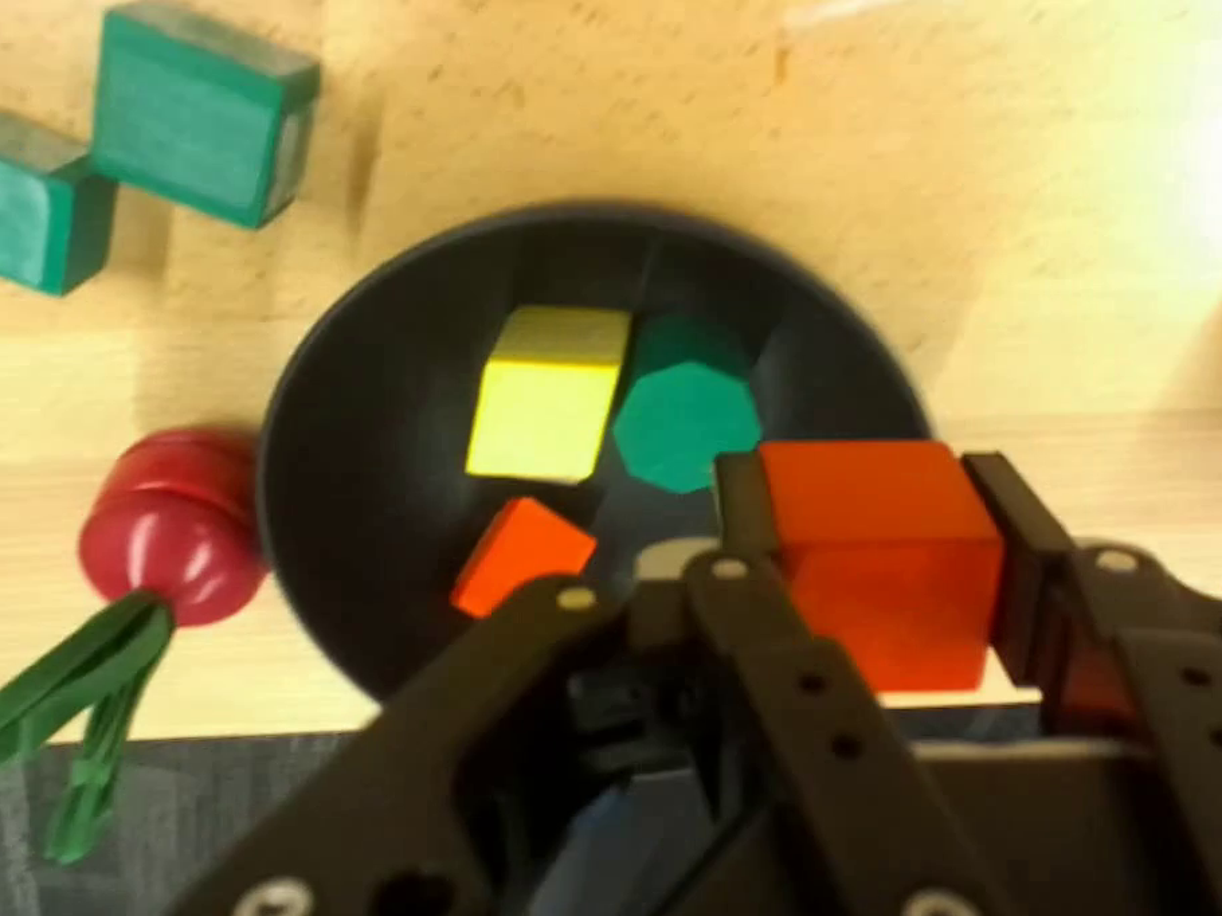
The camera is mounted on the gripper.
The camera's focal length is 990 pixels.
**Question:** As a shutter curtain closes across the frame starting from the right, which is hidden last, the green block at (207, 92) or the yellow block at (548, 380)?
**Answer:** the green block

**Question:** If the green block at (207, 92) were pushed toward the left edge of the photo, would it get horizontally farther from the boxy red block at (536, 545)?
**Answer:** yes

